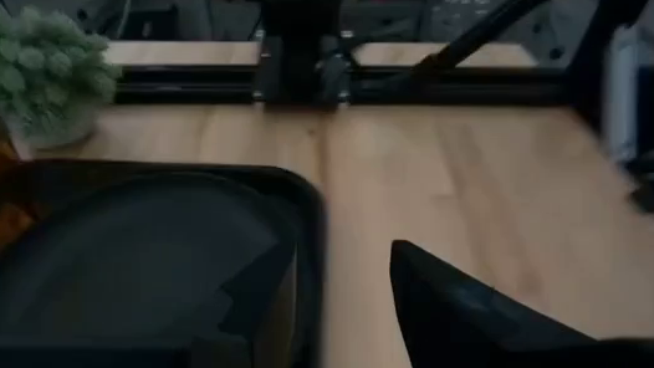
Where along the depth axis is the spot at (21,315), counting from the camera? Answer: about 29.5cm
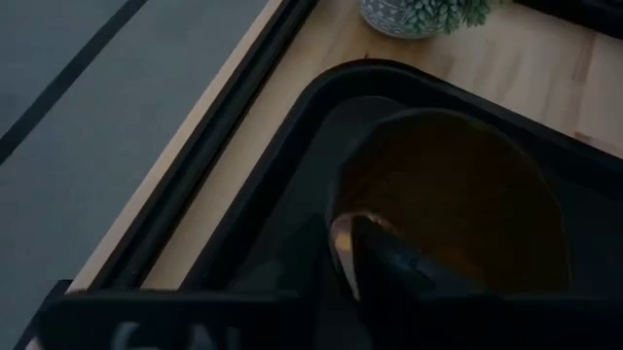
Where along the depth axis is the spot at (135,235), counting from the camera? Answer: about 17.3cm
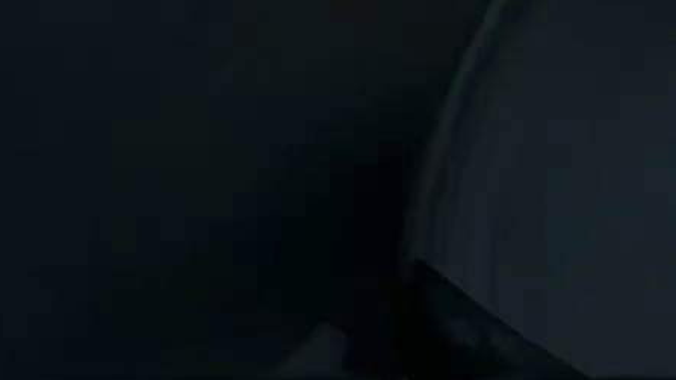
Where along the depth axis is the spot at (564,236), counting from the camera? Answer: about 15.0cm
